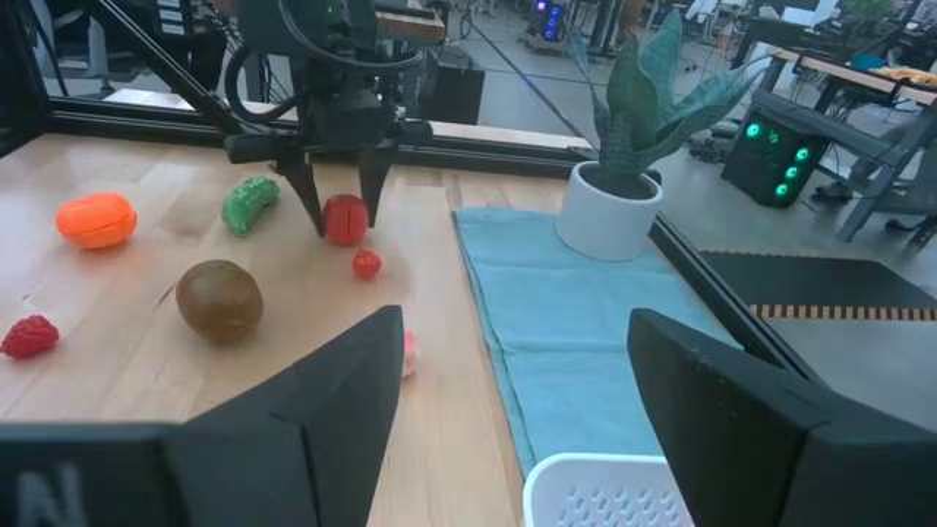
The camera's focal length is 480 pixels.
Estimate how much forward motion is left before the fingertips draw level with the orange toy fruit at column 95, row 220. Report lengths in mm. 268 mm from the fingertips.
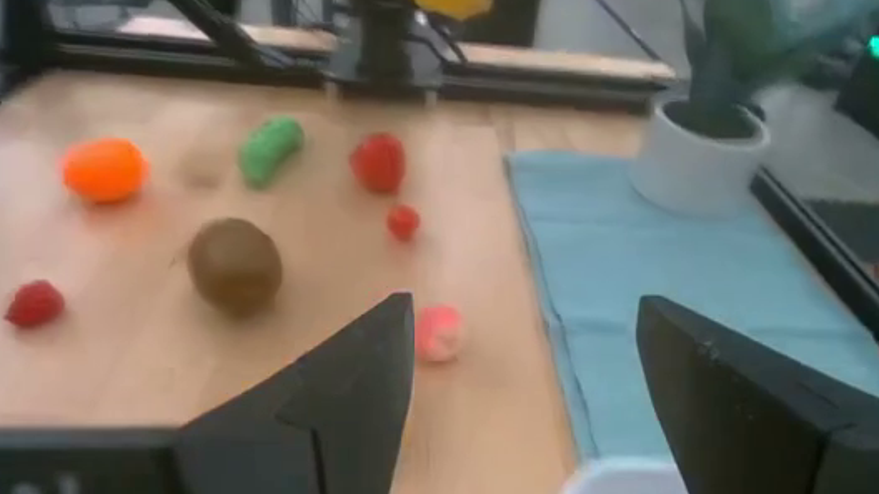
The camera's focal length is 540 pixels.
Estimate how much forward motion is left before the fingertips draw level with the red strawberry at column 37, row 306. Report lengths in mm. 172 mm from the fingertips.
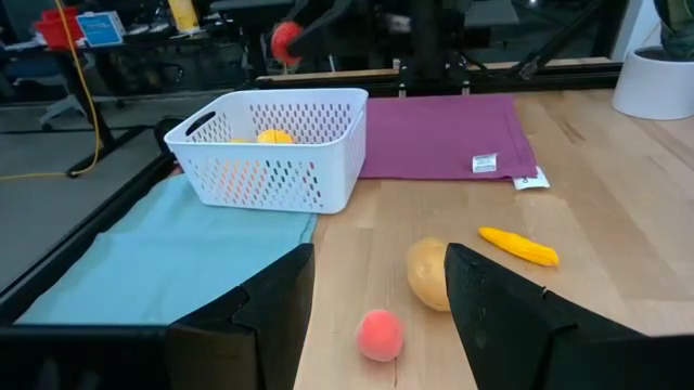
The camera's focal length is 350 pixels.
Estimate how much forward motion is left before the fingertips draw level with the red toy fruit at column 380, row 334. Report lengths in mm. 79 mm from the fingertips.
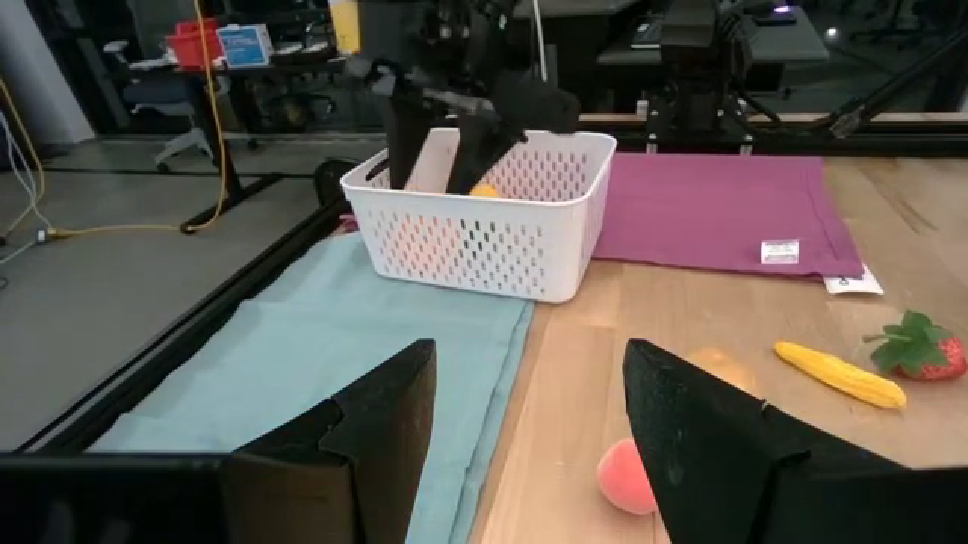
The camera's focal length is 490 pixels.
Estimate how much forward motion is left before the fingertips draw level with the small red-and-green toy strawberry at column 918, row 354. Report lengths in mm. 136 mm from the fingertips.
